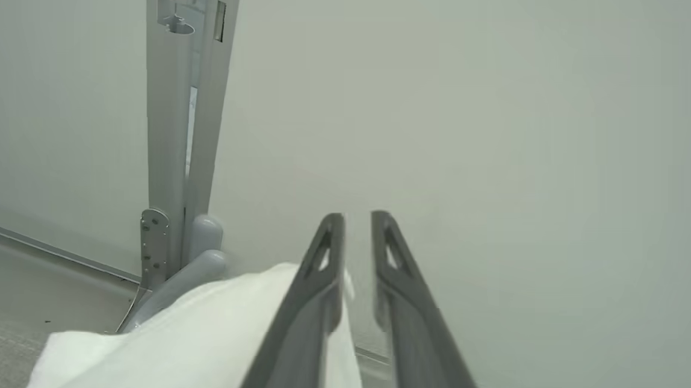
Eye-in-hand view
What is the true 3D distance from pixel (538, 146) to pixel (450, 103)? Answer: I get 8.9 centimetres.
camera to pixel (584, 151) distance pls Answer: Close to 32.6 centimetres.
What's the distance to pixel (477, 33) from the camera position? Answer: About 28.2 centimetres.
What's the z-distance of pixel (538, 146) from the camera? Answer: 32.2 centimetres from the camera.
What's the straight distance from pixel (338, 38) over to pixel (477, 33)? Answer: Best guess: 10.8 centimetres.
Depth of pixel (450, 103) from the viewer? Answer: Close to 30.7 centimetres.
